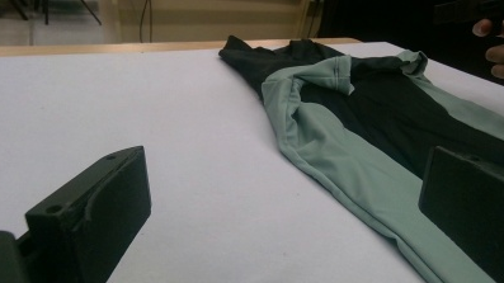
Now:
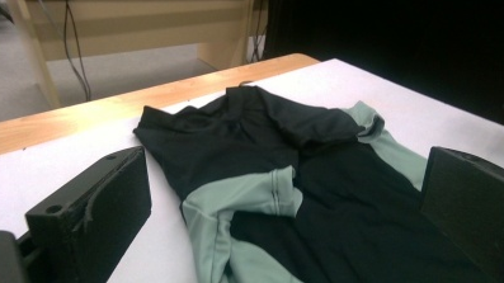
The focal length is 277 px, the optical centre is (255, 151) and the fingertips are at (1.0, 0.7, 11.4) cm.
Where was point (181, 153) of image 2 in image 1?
[260, 59]
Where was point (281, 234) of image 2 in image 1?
[337, 102]
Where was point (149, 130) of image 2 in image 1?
[233, 50]
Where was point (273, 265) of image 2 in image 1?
[331, 115]
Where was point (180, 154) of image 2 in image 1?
[261, 57]
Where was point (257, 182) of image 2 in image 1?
[323, 61]
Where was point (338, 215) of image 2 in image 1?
[382, 111]
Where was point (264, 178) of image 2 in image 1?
[329, 59]
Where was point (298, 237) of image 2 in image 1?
[350, 110]
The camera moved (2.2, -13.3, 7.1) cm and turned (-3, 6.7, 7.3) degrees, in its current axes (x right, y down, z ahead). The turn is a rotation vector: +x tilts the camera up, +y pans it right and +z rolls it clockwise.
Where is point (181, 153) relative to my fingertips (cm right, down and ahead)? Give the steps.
In image 1: (260, 59)
Lens distortion: small
With the camera's turn undone = (260, 59) rotated by (3, -6.7, -7.3) degrees = (214, 44)
Parallax in y = 44 − 153 = -109 px
Pixels from centre = 44 − 151 = -107 px
Depth = (focal length × move down − pixels from centre × move ahead) / parallax = (277 × (-13.3) − (-107) × 7.1) / (-109) = (-3684.1 − (-759.7)) / (-109) = -2924.4 / (-109) = 26.8 cm
Right of the camera = (x − centre x) × depth / focal length = (181 − 255) × 26.8 / 277 = -7.2 cm
Down from the camera = (y − centre y) × depth / focal length = (153 − 151) × 26.8 / 277 = 0.2 cm
Offset = (right, down, depth) − fingertips = (-7.2, 0.2, 26.8) − (1.0, 0.7, 11.4) = (-8.2, -0.5, 15.4) cm
If I closed now, would that point be between the fingertips? no
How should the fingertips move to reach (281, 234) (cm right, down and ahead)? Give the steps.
In image 1: (337, 102)
Lens distortion: small
With the camera's turn undone = (337, 102) rotated by (3, -6.7, -7.3) degrees = (296, 80)
Parallax in y = 80 − 234 = -154 px
Pixels from centre = 80 − 151 = -71 px
Depth = (focal length × move down − pixels from centre × move ahead) / parallax = (277 × (-13.3) − (-71) × 7.1) / (-154) = (-3684.1 − (-504.1)) / (-154) = -3180 / (-154) = 20.6 cm
Right of the camera = (x − centre x) × depth / focal length = (281 − 255) × 20.6 / 277 = 1.9 cm
Down from the camera = (y − centre y) × depth / focal length = (234 − 151) × 20.6 / 277 = 6.2 cm
Offset = (right, down, depth) − fingertips = (1.9, 6.2, 20.6) − (1.0, 0.7, 11.4) = (0.9, 5.5, 9.2) cm
If I closed now, would that point be between the fingertips? no
